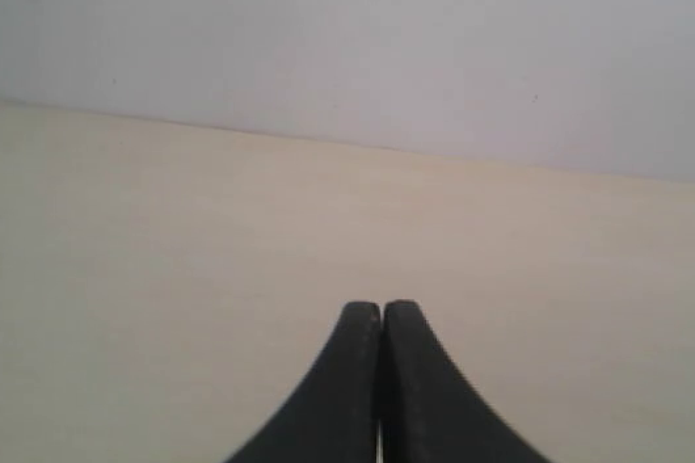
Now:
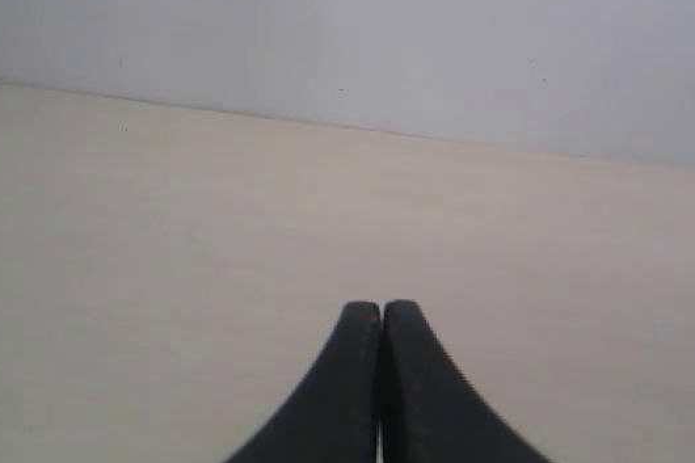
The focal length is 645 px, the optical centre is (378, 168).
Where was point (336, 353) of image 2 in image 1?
on the gripper
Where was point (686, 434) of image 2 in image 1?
out of view
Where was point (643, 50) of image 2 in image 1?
[636, 69]
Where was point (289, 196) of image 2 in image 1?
[284, 219]
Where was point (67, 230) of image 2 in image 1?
[63, 260]
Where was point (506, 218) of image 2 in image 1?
[500, 240]
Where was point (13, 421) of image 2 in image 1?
out of view
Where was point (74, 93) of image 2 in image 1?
[69, 113]
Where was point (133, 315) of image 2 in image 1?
[129, 350]
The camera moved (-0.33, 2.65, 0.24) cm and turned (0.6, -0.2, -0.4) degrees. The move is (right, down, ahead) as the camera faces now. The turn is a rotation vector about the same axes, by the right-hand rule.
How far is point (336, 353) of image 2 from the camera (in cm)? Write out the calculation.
In image 1: it moves with the camera, so can't triangulate
Depth ≈ 9.5 cm
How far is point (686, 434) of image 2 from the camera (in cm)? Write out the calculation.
In image 1: out of view, so can't triangulate
Depth ≈ 36.8 cm
